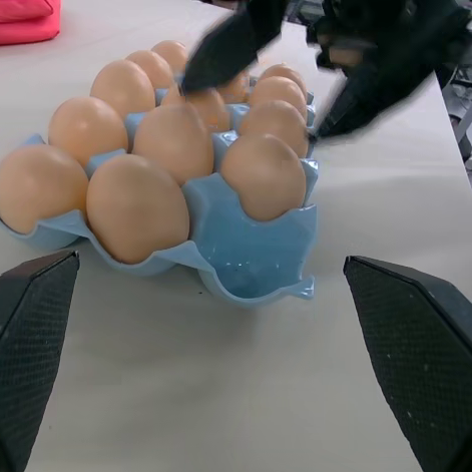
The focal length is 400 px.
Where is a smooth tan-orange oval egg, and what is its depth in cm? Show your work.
Pixel: (262, 169)
Edge pixels: (241, 136), (288, 211)
Span in the image = √((288 - 241)² + (211 - 136)²) = 89 px
True span ≈ 3.6 cm
Depth = focal length × true span / span in the image = 400 × 3.6 / 89 = 16.2 cm
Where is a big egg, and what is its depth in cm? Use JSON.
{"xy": [121, 84], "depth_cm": 19.6}
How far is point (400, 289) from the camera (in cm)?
7.7
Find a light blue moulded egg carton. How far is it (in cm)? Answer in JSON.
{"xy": [249, 261], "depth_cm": 15.2}
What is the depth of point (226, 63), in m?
0.19
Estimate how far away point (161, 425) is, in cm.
11.3
